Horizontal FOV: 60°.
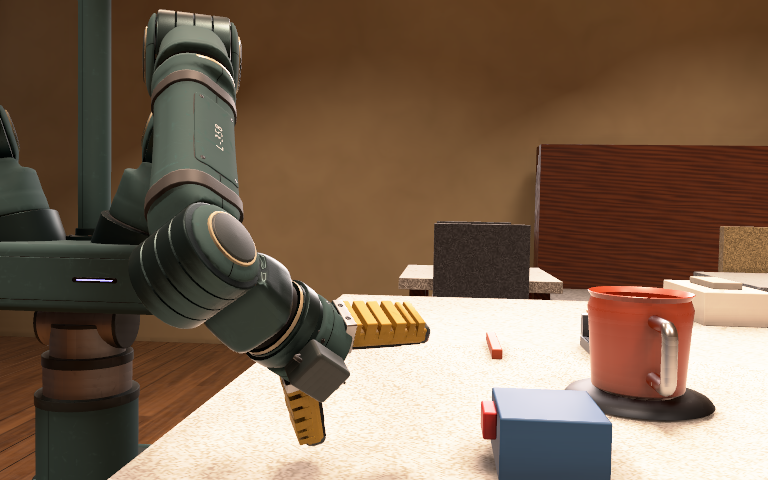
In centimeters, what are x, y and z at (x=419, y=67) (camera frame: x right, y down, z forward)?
(25.1, -121.9, 469.8)

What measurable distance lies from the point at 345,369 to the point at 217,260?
0.129 m

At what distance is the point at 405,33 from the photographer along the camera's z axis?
15.412 ft

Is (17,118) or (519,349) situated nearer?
(519,349)

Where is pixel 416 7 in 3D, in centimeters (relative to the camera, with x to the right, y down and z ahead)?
(22.9, -163.8, 468.3)

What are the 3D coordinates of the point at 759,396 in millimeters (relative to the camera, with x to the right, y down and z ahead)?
(470, 196, 832)

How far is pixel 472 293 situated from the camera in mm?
2794

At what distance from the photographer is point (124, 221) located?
100.6 centimetres

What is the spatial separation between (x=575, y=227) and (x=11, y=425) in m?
3.313

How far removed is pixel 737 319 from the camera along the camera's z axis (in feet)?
4.469

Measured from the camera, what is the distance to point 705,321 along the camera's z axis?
1.368 meters

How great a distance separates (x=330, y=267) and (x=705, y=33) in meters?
3.041

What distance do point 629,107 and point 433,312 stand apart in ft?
11.909

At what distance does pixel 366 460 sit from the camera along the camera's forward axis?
59.5 cm

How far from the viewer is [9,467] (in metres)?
2.526

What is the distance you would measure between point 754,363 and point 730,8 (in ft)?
14.015

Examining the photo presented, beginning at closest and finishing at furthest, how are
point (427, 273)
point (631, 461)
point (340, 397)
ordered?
point (631, 461) → point (340, 397) → point (427, 273)

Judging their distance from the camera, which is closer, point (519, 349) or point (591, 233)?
point (519, 349)

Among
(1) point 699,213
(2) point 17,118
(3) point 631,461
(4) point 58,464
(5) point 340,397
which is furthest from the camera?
(2) point 17,118

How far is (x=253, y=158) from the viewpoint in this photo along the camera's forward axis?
15.859 ft

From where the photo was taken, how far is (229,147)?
0.544 meters

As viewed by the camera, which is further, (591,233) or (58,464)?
(591,233)

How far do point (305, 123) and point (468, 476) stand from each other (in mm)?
4398
